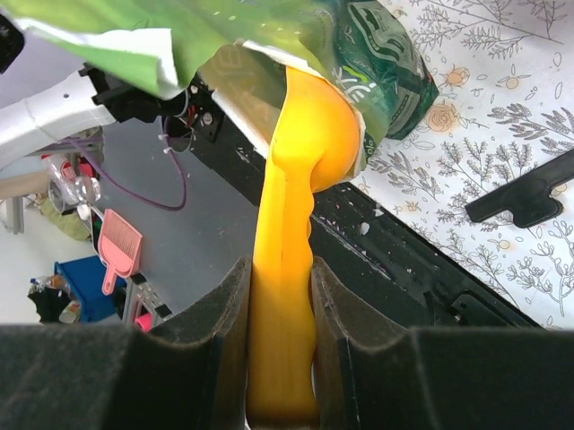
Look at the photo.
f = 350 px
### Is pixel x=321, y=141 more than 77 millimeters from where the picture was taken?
Yep

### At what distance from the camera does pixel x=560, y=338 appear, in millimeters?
33 millimeters

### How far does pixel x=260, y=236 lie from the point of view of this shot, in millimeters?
140 millimeters

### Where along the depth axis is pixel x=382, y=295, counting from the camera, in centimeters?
43.5 centimeters

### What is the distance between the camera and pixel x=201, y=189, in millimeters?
618 millimeters

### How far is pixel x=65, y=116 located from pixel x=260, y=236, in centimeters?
44.9 centimeters

